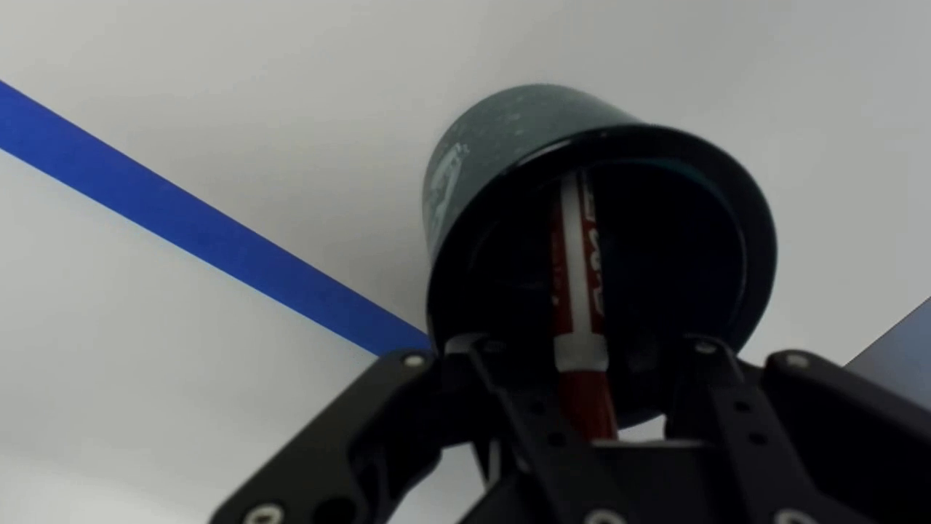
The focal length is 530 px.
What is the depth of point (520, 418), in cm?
9.3
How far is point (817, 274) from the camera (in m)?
0.279
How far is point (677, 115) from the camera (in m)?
0.226
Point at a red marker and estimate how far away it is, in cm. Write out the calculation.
Pixel: (580, 277)
Opposite edges: (556, 310), (602, 305)
Apparent span = sqrt((602 - 556)^2 + (310 - 305)^2) = 46 px
Real span: about 1.4 cm
Distance from the camera = focal length * real span / apparent span = 530 * 1.4 / 46 = 16.1 cm
